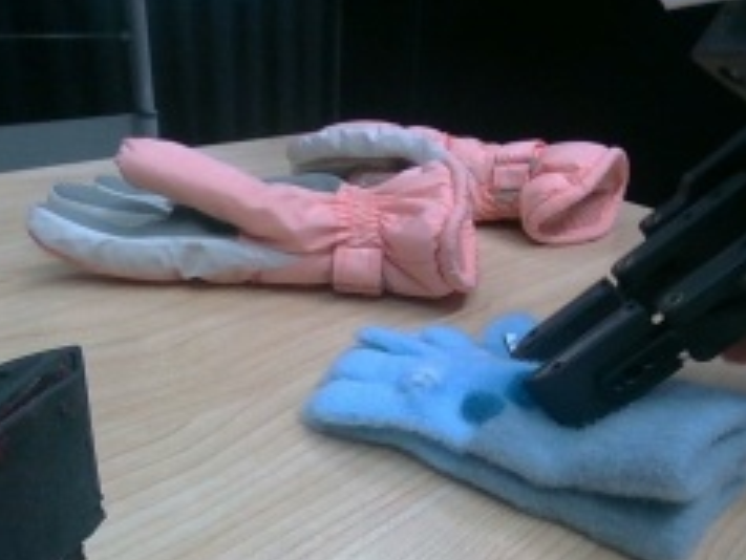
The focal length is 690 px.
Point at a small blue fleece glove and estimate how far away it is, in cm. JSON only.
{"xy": [637, 476], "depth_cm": 17.6}
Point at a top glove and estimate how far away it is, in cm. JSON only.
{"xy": [549, 187], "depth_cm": 38.0}
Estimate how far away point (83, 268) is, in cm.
31.3
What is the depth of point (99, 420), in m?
0.225
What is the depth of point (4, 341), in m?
0.268
